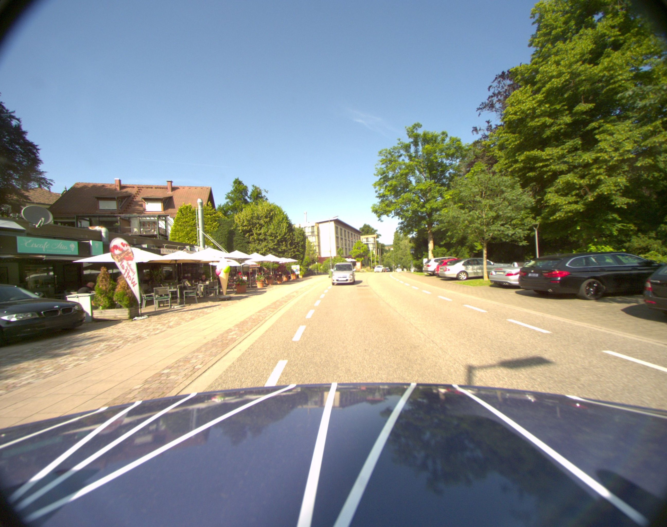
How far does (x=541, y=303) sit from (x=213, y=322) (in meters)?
10.8

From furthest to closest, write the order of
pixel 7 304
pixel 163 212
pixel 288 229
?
pixel 163 212 → pixel 288 229 → pixel 7 304

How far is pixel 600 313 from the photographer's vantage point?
6.39 metres

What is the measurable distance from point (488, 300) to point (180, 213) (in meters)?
31.8

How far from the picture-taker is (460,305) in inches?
339

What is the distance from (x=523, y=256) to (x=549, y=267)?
5181 centimetres

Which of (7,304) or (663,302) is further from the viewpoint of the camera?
(7,304)

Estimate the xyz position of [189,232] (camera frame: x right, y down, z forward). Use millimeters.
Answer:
(-17109, -3954, 27501)

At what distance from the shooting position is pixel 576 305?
7.40 meters

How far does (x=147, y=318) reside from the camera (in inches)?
331

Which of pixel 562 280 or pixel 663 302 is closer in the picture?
pixel 663 302

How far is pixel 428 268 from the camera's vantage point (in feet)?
68.3

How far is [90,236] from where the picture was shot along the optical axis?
14366 millimetres

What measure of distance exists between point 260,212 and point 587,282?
29.8m

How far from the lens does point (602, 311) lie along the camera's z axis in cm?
659

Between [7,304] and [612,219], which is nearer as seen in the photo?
[7,304]

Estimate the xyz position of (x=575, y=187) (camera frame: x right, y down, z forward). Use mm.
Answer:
(15795, -5182, 15398)

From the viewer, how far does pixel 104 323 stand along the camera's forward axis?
7.42 m

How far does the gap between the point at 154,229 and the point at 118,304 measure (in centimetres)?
3224

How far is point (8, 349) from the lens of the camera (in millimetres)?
5499

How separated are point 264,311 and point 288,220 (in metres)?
25.5

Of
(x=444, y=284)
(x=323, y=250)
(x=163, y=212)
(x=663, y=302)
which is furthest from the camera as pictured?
(x=323, y=250)

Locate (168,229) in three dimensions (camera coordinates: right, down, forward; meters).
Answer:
(-23.71, -5.15, 33.29)
